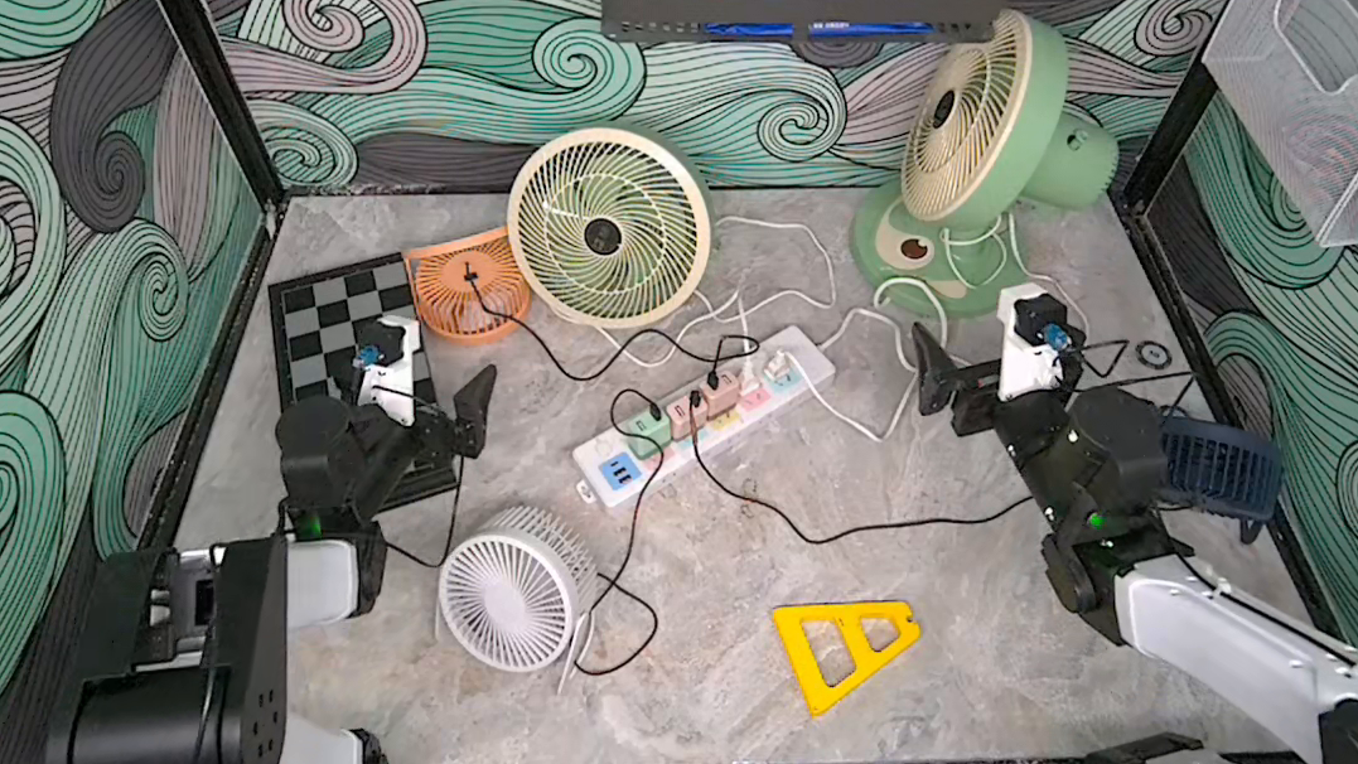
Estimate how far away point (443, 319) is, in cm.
104.4
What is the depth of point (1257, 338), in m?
1.046
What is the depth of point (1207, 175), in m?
1.131
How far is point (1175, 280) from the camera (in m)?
1.202
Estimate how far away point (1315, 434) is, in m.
0.949
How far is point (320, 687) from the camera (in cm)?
83.2
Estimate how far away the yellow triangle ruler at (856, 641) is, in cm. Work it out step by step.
Edge pixels: (791, 663), (922, 619)
True size ≈ 13.1 cm
Size in pixels = sqrt((922 - 791)^2 + (663 - 619)^2) = 138 px
Focal length ≈ 920 px
Depth = focal length * true size / size in pixels = 920 * 13.1 / 138 = 87.3 cm
